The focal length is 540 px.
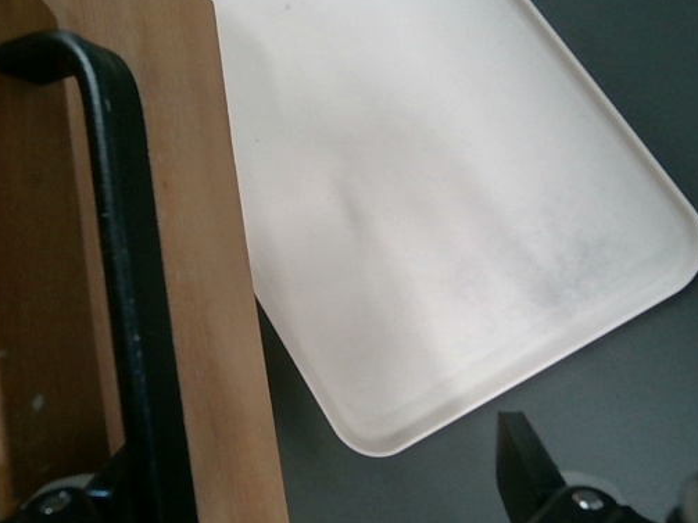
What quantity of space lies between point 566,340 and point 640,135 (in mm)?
132

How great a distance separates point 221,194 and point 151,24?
0.231 feet

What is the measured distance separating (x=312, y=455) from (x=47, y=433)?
0.290m

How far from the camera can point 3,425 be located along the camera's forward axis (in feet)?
0.412

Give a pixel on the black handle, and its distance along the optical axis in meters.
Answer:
(126, 280), 0.123 meters

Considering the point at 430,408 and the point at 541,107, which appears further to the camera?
the point at 430,408

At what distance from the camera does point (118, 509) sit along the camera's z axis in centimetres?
11.2

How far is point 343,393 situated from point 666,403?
20.7 centimetres

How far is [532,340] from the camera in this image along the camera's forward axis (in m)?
0.339

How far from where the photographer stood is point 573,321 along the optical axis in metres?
0.329

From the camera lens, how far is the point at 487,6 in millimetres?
337

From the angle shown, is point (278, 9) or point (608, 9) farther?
point (278, 9)

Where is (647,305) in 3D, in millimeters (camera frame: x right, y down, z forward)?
(175, 26, 308)

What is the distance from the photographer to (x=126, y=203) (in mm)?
127

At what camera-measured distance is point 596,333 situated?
0.318m

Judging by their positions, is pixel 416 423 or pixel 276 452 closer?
pixel 276 452

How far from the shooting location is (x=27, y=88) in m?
0.148

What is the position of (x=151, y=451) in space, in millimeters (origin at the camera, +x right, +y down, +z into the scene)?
(-44, 43, 124)
